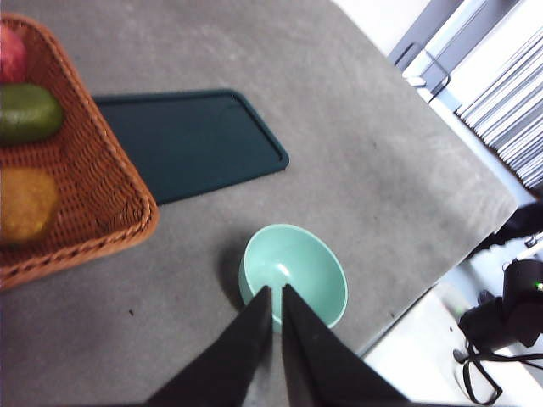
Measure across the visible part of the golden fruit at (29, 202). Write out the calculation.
Real size ≈ 6.1 cm
Edges: (28, 241), (30, 167)
Size in pixels = √((30 − 28)² + (241 − 167)²) = 74 px
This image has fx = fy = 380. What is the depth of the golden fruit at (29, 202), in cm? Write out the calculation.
Distance from the camera = focal length × real size ÷ size in pixels = 380 × 6.1 ÷ 74 = 31.3 cm
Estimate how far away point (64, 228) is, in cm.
35.0
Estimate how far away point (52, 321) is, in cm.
31.1
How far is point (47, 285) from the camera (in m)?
0.33
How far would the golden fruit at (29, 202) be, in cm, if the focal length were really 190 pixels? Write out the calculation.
Distance from the camera = focal length × real size ÷ size in pixels = 190 × 6.1 ÷ 74 = 15.7 cm
